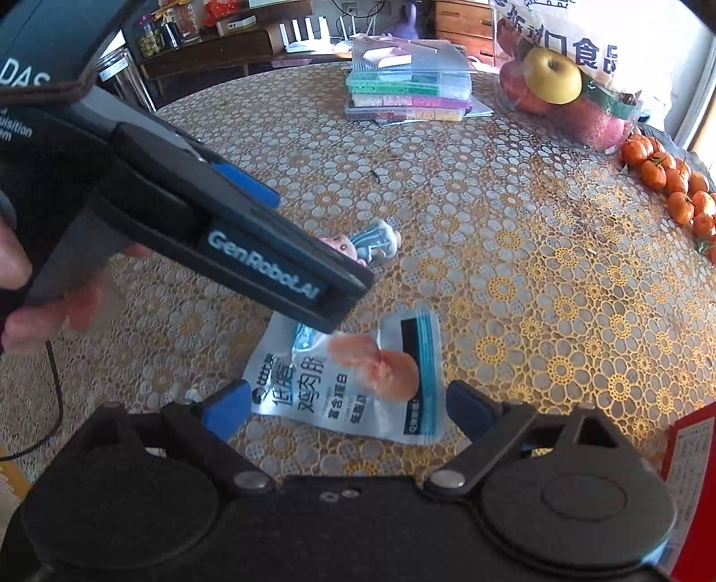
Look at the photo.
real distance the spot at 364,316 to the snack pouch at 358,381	5 cm
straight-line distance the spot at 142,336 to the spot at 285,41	185 cm
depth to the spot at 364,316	21 cm
